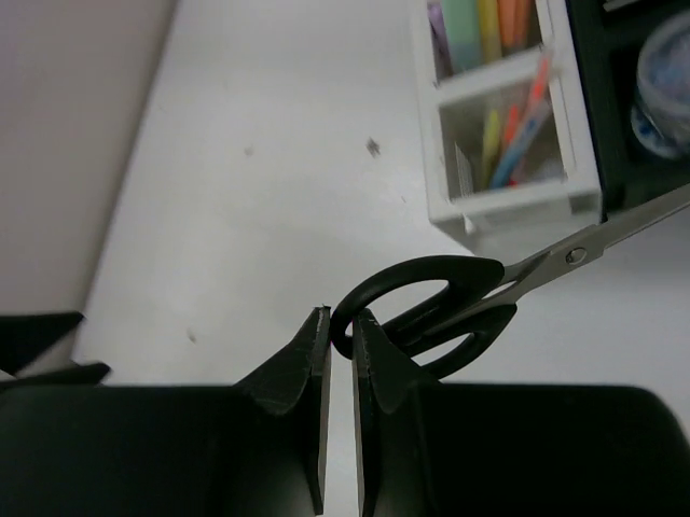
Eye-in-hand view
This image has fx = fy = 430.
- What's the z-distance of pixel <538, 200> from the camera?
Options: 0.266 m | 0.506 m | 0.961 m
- 0.266 m
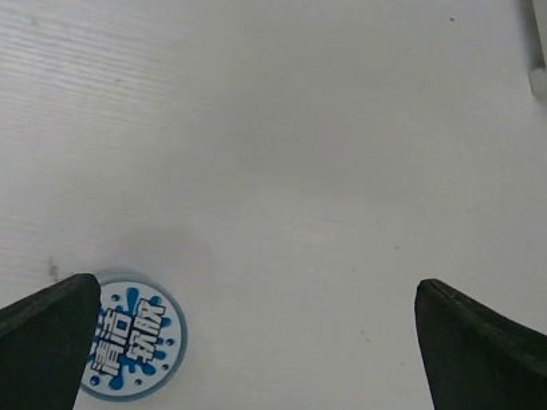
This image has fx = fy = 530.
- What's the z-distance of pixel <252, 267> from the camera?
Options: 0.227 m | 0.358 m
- 0.358 m
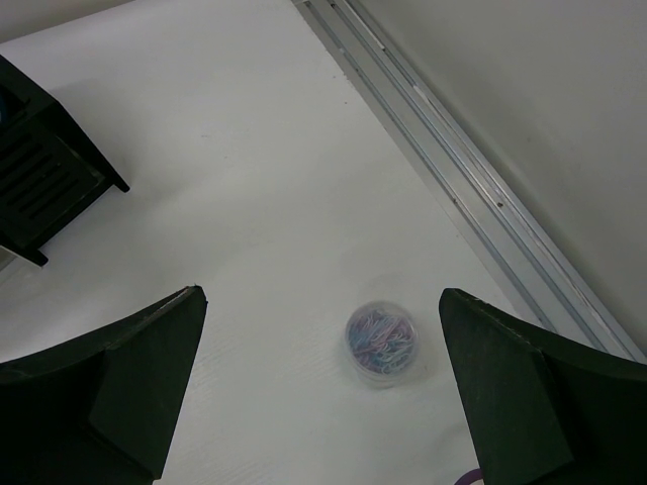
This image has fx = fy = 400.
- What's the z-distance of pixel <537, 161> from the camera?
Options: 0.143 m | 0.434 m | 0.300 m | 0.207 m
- 0.434 m
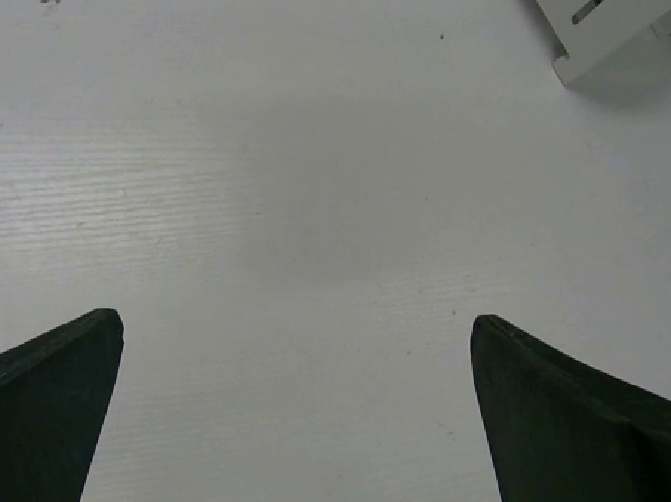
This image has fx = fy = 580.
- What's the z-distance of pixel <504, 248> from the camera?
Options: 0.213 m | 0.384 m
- 0.384 m
